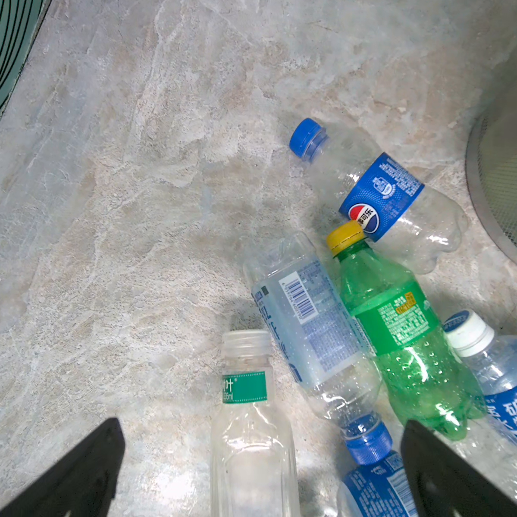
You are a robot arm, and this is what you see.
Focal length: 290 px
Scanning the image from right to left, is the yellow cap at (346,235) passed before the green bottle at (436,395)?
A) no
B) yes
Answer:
A
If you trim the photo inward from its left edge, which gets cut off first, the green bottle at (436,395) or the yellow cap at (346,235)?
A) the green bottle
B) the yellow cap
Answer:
B
